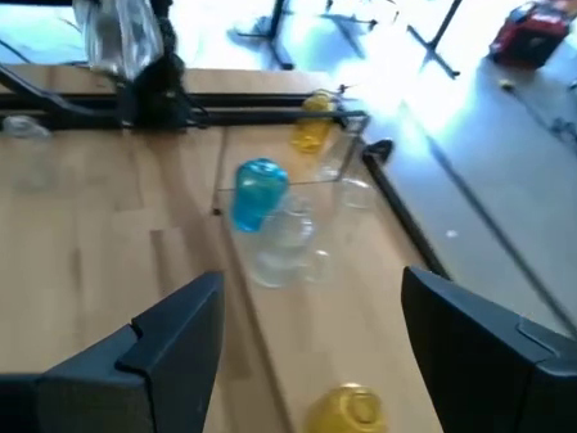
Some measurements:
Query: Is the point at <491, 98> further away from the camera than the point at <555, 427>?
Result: Yes.
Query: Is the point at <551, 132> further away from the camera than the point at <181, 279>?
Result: Yes.
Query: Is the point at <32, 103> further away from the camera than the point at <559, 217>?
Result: No.
